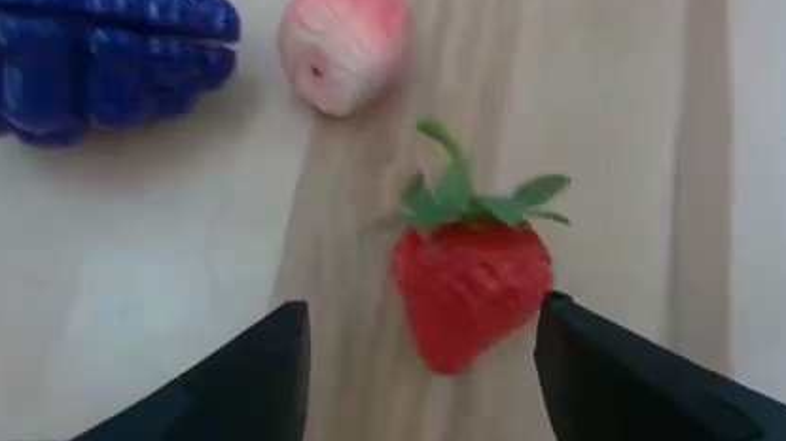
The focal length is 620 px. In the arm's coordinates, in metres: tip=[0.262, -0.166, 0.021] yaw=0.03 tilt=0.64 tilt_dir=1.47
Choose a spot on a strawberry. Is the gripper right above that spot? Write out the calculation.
Strawberry: at (470, 273)
Going straight down, the gripper lands at: (399, 337)
Offset right in the picture ~ 0.010 m
Offset up in the picture ~ 0.010 m
Picture right, in the arm's axes = (cos(yaw), sin(yaw)) = (cos(0.03), sin(0.03)) = (1.000, 0.030)
Picture up, in the arm's axes = (-sin(yaw), cos(yaw)) = (-0.030, 1.000)
Move = offset right * picture right + offset up * picture up = 0.010 * (1.000, 0.030) + 0.010 * (-0.030, 1.000) = (0.010, 0.010) m
Goal = tip + move = (0.262, -0.166) + (0.010, 0.010) = (0.272, -0.156) m
Length of the move = sqrt(0.010**2 + 0.010**2) = 0.014 m
Lined up (within 0.02 m)? 0.014 < 0.02, so yes
